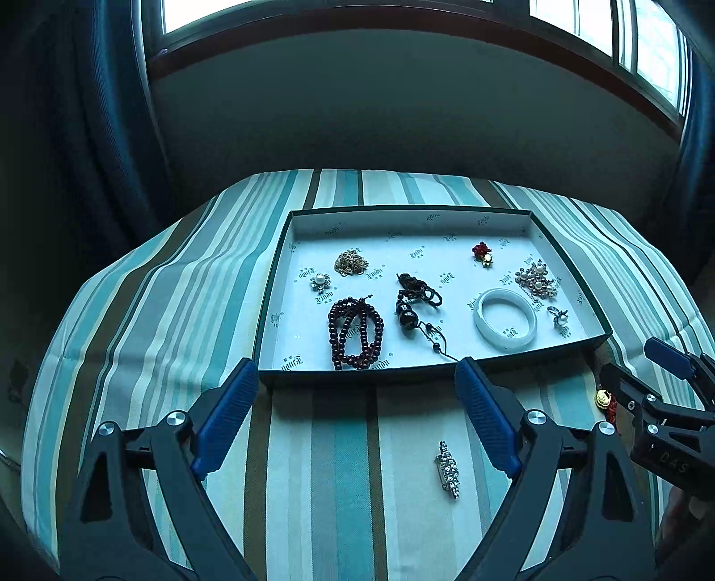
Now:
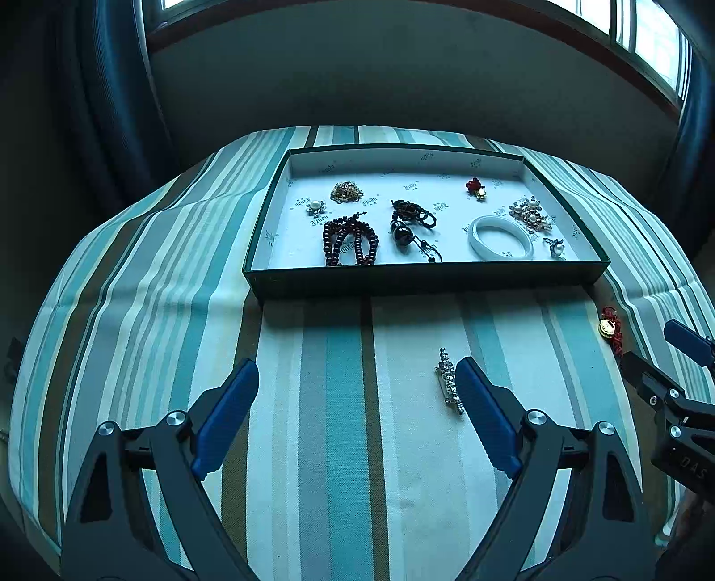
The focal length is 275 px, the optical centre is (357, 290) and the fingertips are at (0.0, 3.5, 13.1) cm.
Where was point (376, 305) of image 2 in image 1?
[382, 396]
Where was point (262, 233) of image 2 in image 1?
[267, 317]
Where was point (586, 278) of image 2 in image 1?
[587, 348]
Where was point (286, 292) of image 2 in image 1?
[294, 381]
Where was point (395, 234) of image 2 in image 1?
[401, 318]
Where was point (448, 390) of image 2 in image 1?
[445, 478]
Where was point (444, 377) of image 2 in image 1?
[442, 468]
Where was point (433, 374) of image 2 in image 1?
[432, 463]
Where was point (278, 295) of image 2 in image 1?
[286, 383]
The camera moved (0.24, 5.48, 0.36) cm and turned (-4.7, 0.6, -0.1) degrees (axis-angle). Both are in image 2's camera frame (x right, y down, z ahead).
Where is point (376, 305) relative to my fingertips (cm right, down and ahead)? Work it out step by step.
In image 1: (382, 396)
Lens distortion: too large to triangulate
Depth by eye ≈ 20.5 cm
Right of the camera = (x - centre x) * depth / focal length = (376 - 357) * 20.5 / 275 = 1.4 cm
Down from the camera = (y - centre y) * depth / focal length = (305 - 290) * 20.5 / 275 = 1.1 cm
Offset = (right, down, depth) - fingertips = (1.4, 1.1, 20.5) - (0.0, 3.5, 13.1) = (1.4, -2.4, 7.4) cm
Between the fingers? no
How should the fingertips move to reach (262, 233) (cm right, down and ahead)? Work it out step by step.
In image 1: (267, 317)
Lens distortion: too large to triangulate
Depth by eye ≈ 22.4 cm
Right of the camera ≈ -8.3 cm
Down from the camera ≈ -4.9 cm
Offset = (right, down, depth) - fingertips = (-8.3, -4.9, 22.4) - (0.0, 3.5, 13.1) = (-8.3, -8.4, 9.3) cm
Between the fingers? no
